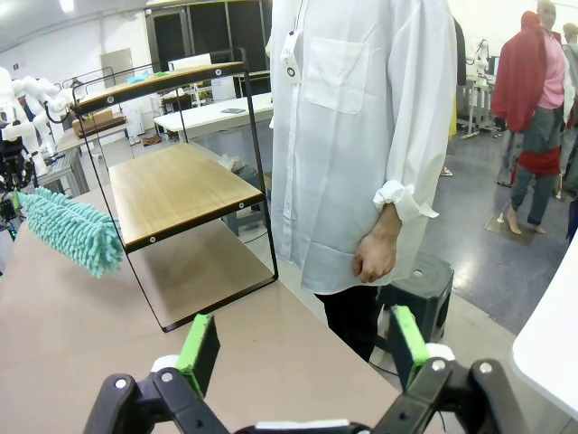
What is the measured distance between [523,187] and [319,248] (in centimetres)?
183.9

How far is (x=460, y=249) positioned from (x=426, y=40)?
68.43 inches

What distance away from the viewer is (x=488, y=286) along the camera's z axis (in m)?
1.548

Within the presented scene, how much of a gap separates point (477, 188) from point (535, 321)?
8.343 feet

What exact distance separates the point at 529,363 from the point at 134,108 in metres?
6.188

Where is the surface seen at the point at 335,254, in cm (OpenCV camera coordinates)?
(9.8, 6.3, 69.0)

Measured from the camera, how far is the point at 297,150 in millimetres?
664

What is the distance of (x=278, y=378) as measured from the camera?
1.236 feet

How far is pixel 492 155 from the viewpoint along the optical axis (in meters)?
3.177

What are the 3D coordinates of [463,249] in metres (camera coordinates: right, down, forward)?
(1.101, 0.151, 1.856)

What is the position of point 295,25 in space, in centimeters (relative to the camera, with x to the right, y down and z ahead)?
(1.2, -39.0, 55.5)

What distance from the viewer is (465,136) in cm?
378.7

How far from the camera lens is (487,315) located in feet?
4.535

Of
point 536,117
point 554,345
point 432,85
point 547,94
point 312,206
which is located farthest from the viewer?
point 536,117

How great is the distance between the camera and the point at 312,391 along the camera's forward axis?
35.6cm

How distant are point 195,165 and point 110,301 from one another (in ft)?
0.994

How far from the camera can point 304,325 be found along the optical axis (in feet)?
1.473

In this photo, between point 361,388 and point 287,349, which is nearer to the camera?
point 361,388

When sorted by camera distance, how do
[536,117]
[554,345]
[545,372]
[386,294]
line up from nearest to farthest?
[545,372]
[554,345]
[386,294]
[536,117]

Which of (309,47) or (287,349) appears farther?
(309,47)

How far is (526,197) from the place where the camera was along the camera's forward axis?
7.457 feet

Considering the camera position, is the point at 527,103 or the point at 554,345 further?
the point at 527,103

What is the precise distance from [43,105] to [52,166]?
502 millimetres
